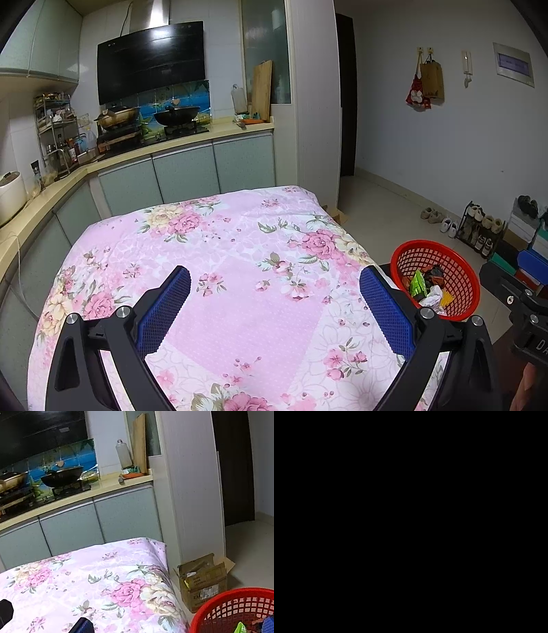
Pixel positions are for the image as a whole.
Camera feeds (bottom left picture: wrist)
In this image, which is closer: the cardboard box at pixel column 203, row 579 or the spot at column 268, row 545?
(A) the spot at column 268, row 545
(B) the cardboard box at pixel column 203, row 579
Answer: B
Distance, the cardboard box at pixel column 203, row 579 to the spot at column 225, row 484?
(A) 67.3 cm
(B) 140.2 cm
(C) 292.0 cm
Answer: B
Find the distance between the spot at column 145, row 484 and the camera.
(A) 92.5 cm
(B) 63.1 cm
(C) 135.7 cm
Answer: C
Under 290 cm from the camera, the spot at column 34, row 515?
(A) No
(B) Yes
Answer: B
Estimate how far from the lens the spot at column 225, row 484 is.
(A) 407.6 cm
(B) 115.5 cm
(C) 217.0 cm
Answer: C
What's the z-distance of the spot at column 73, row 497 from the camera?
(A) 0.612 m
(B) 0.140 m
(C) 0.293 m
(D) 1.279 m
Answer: D
